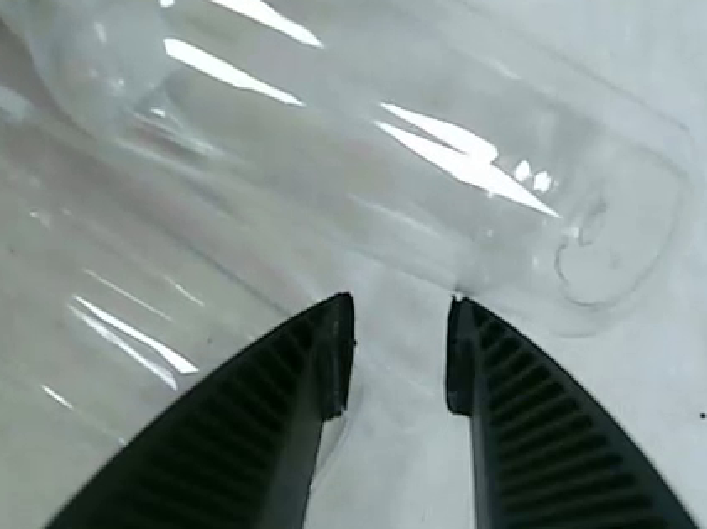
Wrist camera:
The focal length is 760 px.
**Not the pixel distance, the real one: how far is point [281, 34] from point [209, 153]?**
approximately 2.9 centimetres

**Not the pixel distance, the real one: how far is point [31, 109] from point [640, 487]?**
approximately 13.3 centimetres

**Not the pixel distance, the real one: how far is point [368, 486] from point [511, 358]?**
approximately 6.8 centimetres

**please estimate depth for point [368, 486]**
approximately 17.6 centimetres

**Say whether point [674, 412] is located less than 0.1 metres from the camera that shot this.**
no

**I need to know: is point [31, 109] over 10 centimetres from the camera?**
yes

